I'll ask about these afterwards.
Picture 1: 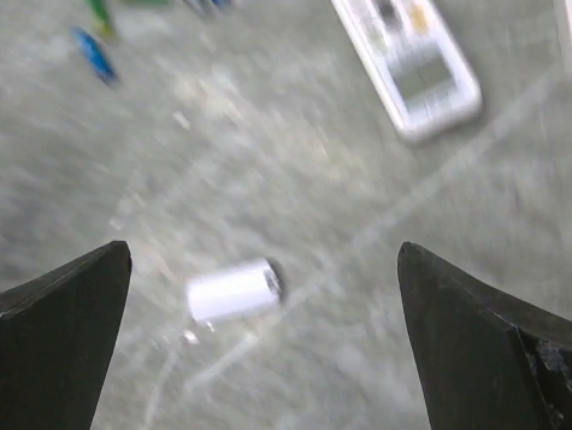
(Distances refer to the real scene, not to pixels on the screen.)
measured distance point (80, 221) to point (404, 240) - 9 inches
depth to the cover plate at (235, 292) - 12 inches
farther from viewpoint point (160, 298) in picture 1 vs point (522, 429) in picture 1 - point (160, 298) in picture 1
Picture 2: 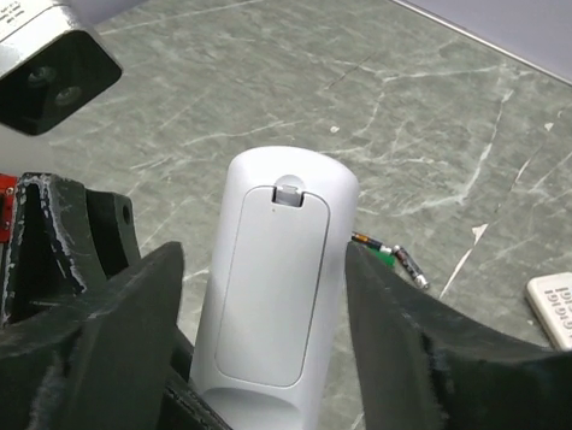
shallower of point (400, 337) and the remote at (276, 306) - point (400, 337)
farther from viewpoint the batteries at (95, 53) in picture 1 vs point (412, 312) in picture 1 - the batteries at (95, 53) in picture 1
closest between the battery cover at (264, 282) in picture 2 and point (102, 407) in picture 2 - point (102, 407) in picture 2
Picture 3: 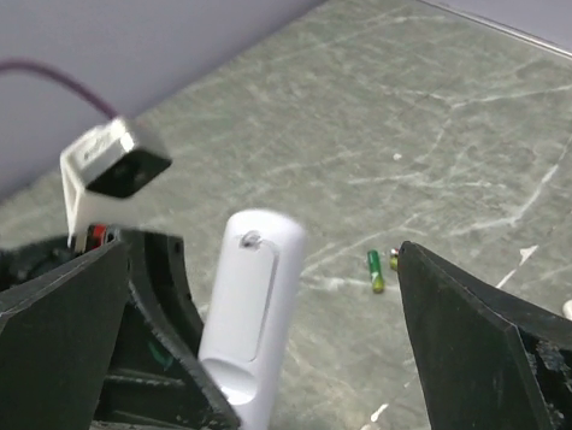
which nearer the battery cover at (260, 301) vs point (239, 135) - the battery cover at (260, 301)
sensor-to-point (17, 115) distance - 24 inches
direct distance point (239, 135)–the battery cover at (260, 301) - 16 inches
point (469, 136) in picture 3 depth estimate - 22 inches
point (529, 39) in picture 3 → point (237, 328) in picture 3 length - 25 inches
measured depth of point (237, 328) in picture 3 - 10 inches
